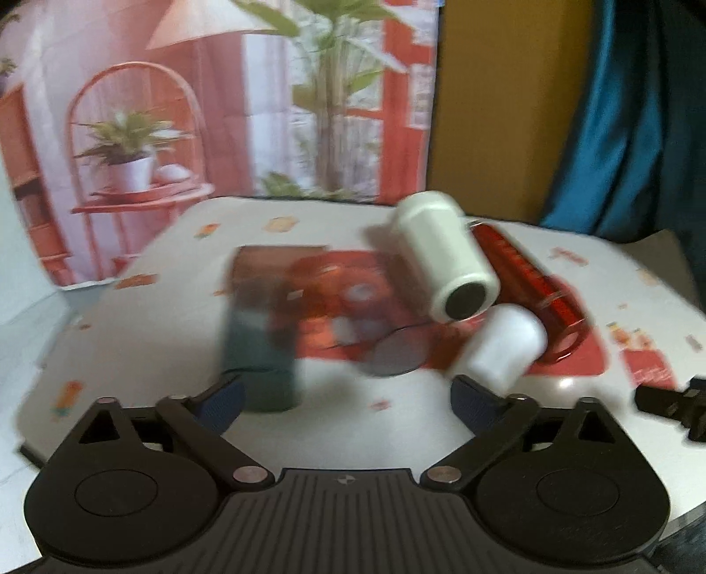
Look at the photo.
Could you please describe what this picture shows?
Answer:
A two-fingered gripper is in front of a pale table with several bottle-like and cup-like objects on it, with a printed backdrop of plants and a chair behind.
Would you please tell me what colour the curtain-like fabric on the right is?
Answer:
Dark blue-teal
Seen from the camera, which is farther off, pixel (494, 354) or pixel (315, 84)?
Answer:
pixel (315, 84)
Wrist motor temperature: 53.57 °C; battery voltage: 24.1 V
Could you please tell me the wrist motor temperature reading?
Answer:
53.57 °C
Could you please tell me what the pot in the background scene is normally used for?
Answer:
Holding a plant
